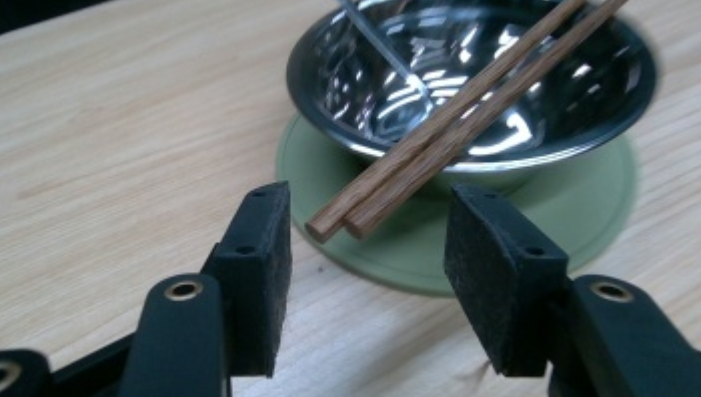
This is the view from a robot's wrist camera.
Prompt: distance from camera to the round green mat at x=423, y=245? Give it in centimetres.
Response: The camera sees the round green mat at x=423, y=245 at a depth of 17.1 centimetres.

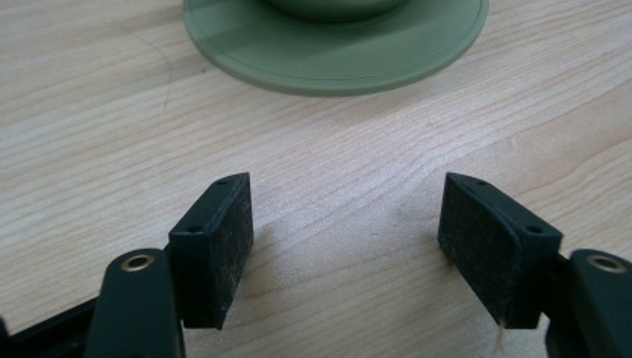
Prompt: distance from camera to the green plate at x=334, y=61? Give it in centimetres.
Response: The camera sees the green plate at x=334, y=61 at a depth of 14.7 centimetres.

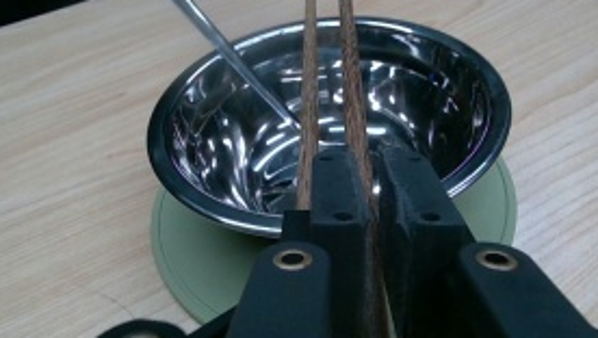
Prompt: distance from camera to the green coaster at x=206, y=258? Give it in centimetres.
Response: The camera sees the green coaster at x=206, y=258 at a depth of 19.4 centimetres.

